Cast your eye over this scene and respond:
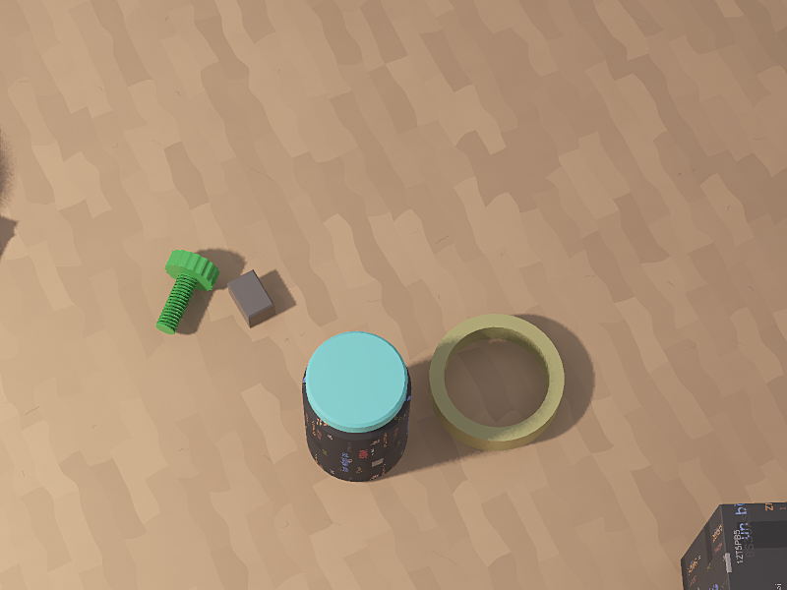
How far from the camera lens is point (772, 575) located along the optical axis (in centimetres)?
110.7

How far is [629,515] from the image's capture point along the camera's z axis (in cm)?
127.4

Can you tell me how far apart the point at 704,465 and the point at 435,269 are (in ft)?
0.802

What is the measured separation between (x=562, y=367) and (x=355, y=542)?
194mm

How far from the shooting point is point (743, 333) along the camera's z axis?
132.7 cm

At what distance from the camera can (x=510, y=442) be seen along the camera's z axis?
1275mm

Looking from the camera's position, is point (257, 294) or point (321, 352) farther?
point (257, 294)

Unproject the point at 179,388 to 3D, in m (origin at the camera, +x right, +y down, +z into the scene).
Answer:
(-0.155, 0.068, 1.304)

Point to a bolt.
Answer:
[187,280]

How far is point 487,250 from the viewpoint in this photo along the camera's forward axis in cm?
134.9

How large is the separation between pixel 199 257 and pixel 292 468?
0.168 m

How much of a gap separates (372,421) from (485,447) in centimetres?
14.7

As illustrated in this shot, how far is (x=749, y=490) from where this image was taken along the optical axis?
4.208ft

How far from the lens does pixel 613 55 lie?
1.413 m

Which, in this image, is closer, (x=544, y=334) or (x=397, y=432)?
(x=397, y=432)

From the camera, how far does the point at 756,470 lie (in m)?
1.288

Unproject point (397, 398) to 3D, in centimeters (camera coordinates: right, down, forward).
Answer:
(0.3, 6.8, 117.1)

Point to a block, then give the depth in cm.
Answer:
[251, 298], 130.7 cm

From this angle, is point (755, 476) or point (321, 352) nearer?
point (321, 352)
